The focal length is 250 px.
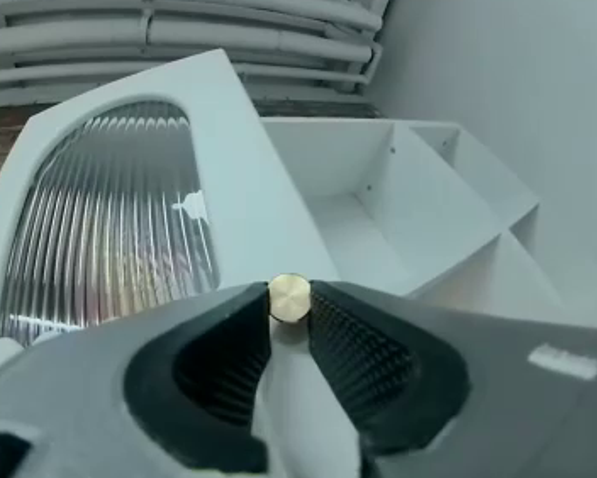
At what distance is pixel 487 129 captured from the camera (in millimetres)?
829

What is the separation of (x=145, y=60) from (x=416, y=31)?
1.248 metres

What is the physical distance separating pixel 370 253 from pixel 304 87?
932 millimetres

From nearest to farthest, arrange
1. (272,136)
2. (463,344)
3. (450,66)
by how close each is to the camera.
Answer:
(463,344)
(272,136)
(450,66)

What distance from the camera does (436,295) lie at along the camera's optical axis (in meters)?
0.546

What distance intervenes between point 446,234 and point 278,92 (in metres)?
0.961

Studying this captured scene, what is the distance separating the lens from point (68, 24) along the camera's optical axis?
0.429 meters

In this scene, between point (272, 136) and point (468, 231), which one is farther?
point (468, 231)

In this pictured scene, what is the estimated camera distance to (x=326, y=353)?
0.115 meters

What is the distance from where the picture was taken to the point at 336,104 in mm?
1188

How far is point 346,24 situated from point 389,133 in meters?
0.691

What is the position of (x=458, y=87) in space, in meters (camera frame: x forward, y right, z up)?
(0.864, 0.706, 0.595)

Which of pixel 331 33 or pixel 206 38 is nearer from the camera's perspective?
pixel 206 38

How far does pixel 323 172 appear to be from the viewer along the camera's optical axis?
0.572 m

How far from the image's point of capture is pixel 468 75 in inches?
31.71

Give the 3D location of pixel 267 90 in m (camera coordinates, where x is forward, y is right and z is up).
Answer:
(1.029, -0.141, 0.677)

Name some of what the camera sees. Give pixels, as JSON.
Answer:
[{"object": "white ribbed-glass cabinet door", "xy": [107, 222]}]

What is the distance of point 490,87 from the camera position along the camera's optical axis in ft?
2.464
